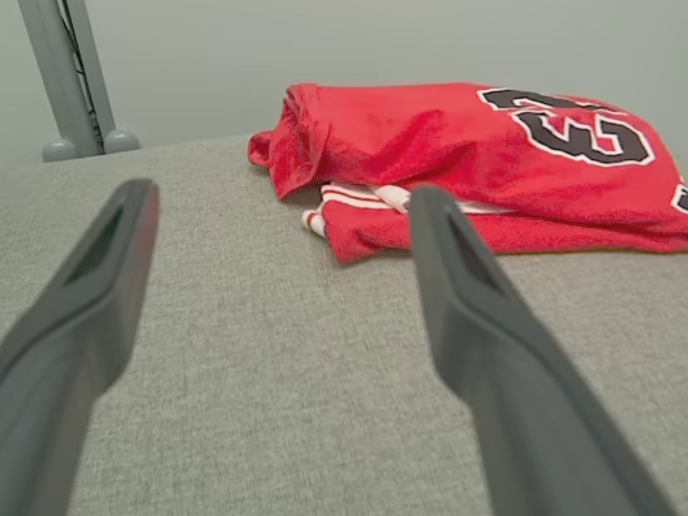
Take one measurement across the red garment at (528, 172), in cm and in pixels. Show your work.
Actual size ≈ 21.4 cm
Opposite edges: (270, 172), (678, 172)
Size in pixels = 678 − 270 = 408 px
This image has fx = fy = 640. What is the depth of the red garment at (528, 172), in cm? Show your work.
Depth = focal length × actual size ÷ size in pixels = 640 × 21.4 ÷ 408 = 33.6 cm
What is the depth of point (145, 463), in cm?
21.9
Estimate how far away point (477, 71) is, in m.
0.730
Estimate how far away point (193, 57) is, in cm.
68.9
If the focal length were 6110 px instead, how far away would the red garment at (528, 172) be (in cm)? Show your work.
Depth = focal length × actual size ÷ size in pixels = 6110 × 21.4 ÷ 408 = 320.5 cm
